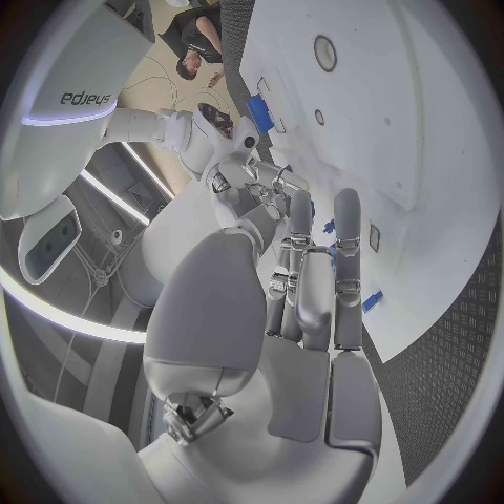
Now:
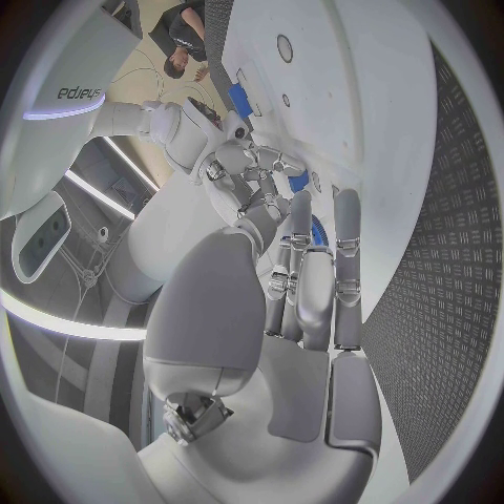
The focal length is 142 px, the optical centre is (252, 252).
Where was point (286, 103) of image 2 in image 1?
[319, 120]
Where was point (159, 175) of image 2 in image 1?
[175, 183]
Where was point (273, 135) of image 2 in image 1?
[296, 154]
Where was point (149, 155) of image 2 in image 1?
[166, 163]
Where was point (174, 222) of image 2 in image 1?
[188, 230]
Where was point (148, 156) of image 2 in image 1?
[165, 164]
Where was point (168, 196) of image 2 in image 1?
[183, 204]
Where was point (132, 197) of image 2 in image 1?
[148, 203]
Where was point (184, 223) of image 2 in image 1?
[197, 232]
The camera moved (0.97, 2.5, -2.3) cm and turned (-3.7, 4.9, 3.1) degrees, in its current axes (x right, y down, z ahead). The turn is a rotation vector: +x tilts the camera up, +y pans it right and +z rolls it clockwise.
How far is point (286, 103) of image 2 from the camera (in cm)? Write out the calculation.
Same point in image 1: (319, 120)
Lens distortion: too large to triangulate
Estimated depth ≈ 12.3 cm
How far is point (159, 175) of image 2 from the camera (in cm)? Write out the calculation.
Same point in image 1: (175, 183)
Lens distortion: too large to triangulate
Estimated depth ≈ 186.5 cm
